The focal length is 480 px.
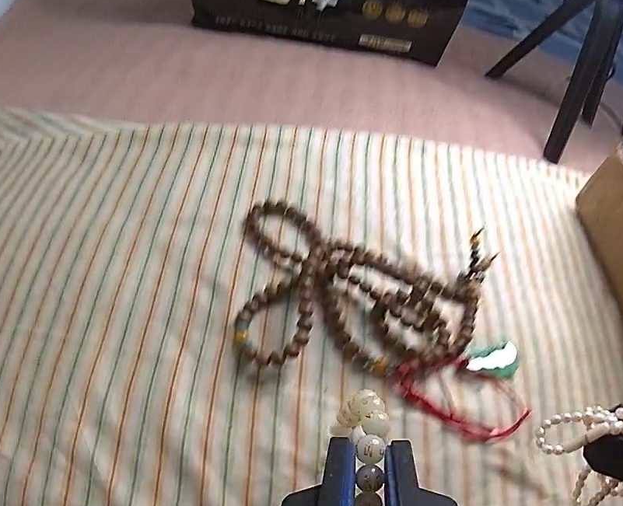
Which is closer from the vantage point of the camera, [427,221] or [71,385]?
[71,385]

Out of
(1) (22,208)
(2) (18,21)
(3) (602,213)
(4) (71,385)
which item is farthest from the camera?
(2) (18,21)

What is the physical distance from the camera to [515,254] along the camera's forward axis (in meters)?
0.271

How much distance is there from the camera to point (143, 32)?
0.383 metres

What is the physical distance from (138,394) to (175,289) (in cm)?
5.4

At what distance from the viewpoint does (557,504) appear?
175mm

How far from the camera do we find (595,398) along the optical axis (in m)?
0.213

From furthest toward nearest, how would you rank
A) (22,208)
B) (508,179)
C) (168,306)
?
(508,179) → (22,208) → (168,306)

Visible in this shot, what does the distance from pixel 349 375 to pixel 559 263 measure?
0.162 metres

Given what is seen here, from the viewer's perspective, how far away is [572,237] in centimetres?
29.2

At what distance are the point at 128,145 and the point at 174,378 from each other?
0.157 metres

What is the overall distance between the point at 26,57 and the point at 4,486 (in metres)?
0.349

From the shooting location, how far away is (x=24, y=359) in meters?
0.185

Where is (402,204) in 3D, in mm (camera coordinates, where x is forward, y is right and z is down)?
(281, 53, -30)

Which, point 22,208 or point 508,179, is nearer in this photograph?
point 22,208

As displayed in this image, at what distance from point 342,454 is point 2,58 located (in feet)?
1.424

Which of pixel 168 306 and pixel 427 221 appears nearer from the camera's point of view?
pixel 168 306

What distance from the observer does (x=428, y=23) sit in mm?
381

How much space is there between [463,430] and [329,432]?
0.200 ft

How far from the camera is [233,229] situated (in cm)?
24.8

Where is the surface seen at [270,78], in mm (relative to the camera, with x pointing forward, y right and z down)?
(355, -34, -136)

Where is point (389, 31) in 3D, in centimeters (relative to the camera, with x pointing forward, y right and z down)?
(39.1, 6.3, -19.9)

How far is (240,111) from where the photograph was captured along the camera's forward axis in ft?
1.048
